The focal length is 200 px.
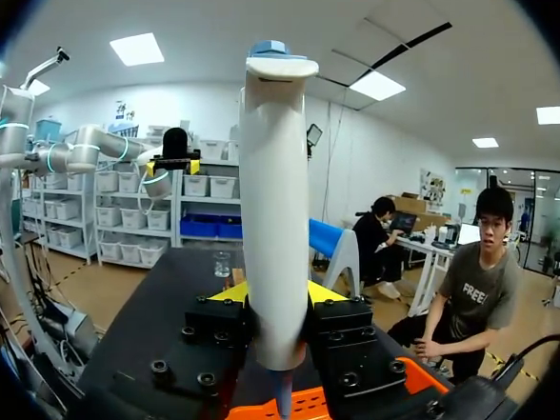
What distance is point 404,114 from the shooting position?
273.0cm

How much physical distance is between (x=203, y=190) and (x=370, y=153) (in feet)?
9.115

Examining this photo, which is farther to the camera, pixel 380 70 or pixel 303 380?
pixel 380 70

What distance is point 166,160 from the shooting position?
1.463 ft

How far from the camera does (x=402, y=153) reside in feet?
11.113

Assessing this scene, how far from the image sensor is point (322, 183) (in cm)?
296.6

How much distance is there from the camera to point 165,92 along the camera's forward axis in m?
2.214

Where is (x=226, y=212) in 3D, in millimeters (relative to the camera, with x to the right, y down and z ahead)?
(-736, 38, 2690)

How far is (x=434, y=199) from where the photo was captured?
12.527 feet

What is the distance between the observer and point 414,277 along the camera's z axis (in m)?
2.433

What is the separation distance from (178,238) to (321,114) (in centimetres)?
267.0

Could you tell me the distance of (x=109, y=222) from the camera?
1.766 m

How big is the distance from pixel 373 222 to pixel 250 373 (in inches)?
69.97

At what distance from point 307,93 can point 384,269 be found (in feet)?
8.661

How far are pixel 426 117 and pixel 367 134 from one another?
1209 mm

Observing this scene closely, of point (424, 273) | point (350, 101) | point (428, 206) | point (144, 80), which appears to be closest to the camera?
point (424, 273)

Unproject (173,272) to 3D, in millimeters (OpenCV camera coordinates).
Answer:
(-414, 245, 679)

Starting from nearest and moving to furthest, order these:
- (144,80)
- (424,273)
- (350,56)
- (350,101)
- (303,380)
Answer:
1. (303,380)
2. (424,273)
3. (350,56)
4. (144,80)
5. (350,101)

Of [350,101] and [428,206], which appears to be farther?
[428,206]

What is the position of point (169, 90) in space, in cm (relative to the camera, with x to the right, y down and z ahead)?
(-161.6, -173.4, 222.6)

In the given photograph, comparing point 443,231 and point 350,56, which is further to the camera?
point 350,56

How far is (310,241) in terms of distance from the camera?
52.7 centimetres

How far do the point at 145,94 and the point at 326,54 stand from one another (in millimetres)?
2549
